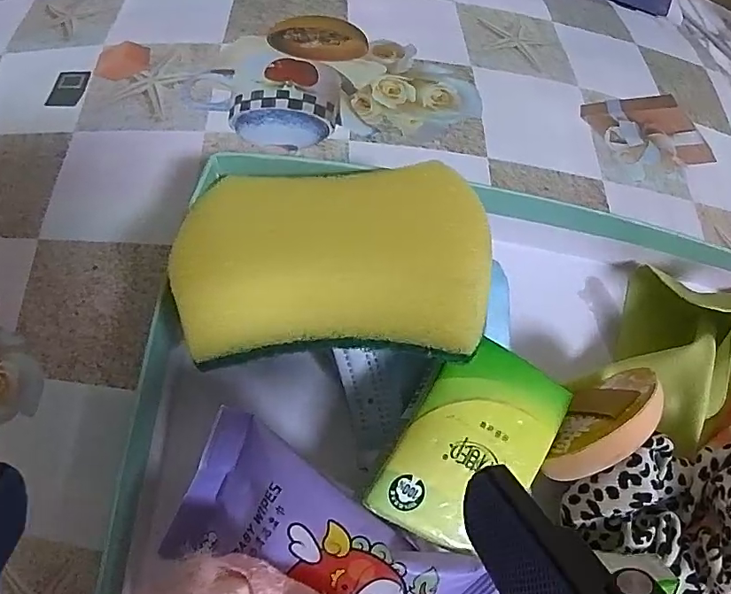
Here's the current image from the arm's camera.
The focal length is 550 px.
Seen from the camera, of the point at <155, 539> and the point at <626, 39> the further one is the point at <626, 39>.
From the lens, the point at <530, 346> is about 8.4 in away.
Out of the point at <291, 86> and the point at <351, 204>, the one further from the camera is the point at <291, 86>.
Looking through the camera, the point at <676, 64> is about 12.5 in away.
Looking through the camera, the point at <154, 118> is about 9.3 in away.
